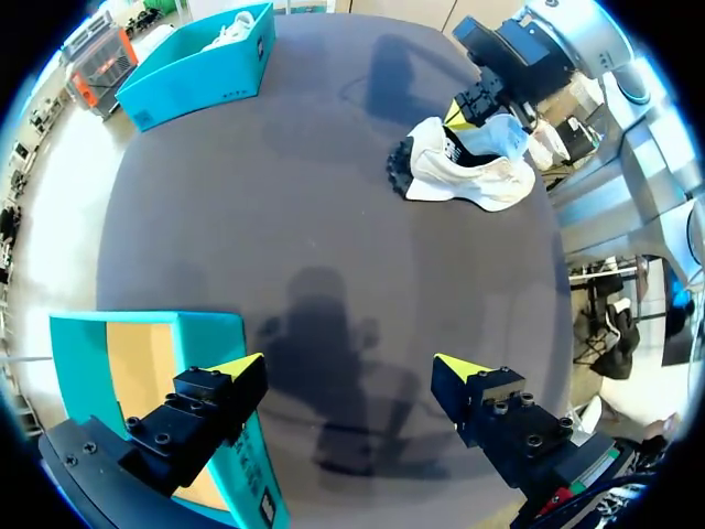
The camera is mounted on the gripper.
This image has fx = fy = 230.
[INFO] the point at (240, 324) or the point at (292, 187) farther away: the point at (292, 187)
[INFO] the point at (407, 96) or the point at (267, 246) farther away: the point at (407, 96)
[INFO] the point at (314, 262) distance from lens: 29.2 cm
